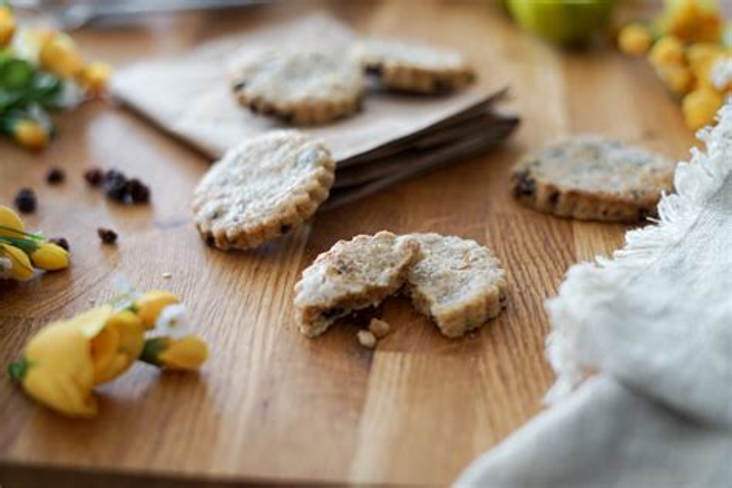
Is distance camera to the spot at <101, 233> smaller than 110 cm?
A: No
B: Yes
B

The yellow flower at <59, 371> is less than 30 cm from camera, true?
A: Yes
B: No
B

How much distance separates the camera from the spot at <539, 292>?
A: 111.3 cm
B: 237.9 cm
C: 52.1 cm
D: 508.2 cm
C

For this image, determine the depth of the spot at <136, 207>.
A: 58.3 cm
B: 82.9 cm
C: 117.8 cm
A

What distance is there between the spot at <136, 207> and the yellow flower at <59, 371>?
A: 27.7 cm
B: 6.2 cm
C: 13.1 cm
C

